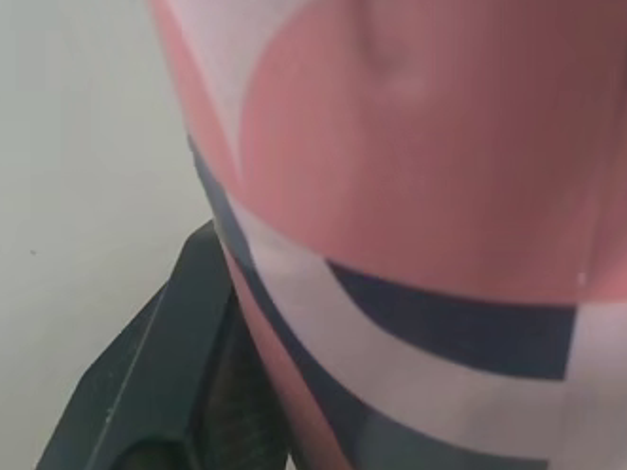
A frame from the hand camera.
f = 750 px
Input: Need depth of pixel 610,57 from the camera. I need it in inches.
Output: 1.7 inches.
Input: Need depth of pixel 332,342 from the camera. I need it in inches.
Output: 2.3 inches.
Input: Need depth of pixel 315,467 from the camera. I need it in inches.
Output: 2.8 inches.
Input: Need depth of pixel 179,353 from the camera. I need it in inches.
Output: 2.6 inches.
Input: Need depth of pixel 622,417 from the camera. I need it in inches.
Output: 2.2 inches.
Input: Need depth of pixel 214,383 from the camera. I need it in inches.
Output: 2.5 inches.
